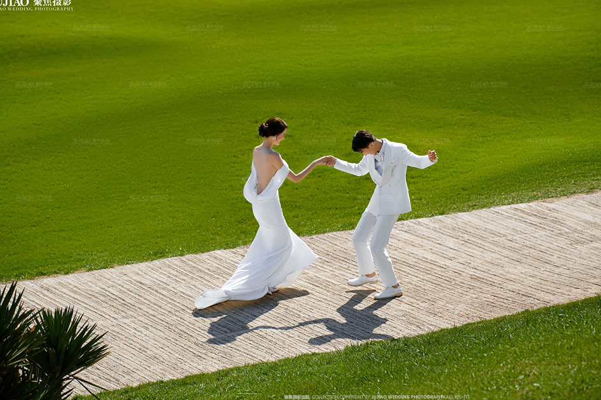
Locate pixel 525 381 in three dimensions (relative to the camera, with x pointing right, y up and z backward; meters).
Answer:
(2.18, -1.76, -11.14)

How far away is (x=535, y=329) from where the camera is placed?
13.9m

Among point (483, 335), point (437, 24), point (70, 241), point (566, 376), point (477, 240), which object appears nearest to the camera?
point (566, 376)

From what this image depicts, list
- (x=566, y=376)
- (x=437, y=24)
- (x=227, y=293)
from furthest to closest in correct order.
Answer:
1. (x=437, y=24)
2. (x=227, y=293)
3. (x=566, y=376)

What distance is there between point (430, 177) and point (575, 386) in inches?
929

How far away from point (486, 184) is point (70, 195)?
12.1 m

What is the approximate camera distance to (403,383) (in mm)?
12557

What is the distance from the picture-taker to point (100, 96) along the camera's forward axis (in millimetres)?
47549

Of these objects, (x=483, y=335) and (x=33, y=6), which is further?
(x=33, y=6)

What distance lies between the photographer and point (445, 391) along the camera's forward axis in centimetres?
1161

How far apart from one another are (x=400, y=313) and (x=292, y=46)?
4071 centimetres

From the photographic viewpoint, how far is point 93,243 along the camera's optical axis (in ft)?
90.1

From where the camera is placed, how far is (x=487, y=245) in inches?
870

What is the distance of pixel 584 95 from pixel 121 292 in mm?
29307

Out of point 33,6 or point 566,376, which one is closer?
point 566,376

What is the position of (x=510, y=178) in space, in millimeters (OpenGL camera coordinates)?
(5712, 584, -31244)

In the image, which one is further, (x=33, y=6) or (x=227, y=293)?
(x=33, y=6)

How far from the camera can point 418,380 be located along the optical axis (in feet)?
41.1

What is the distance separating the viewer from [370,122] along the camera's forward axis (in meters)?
42.3

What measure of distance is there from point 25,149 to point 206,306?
22.6 metres

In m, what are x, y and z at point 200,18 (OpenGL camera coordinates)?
(-5.57, 10.16, -64.18)

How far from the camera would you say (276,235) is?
1903 cm

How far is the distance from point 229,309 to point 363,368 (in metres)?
5.34
